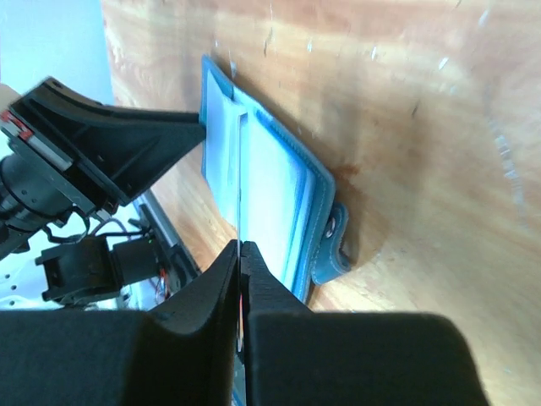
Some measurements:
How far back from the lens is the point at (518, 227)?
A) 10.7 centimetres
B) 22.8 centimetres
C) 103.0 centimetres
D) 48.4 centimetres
A)
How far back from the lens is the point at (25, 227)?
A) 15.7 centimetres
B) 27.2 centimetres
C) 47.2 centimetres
B)
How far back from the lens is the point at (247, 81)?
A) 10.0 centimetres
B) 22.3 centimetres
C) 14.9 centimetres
B)
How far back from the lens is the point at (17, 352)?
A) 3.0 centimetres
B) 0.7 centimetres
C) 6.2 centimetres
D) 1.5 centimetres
A)
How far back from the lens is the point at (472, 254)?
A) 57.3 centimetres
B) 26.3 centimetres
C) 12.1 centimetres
C)
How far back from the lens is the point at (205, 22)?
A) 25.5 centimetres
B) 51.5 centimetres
A)
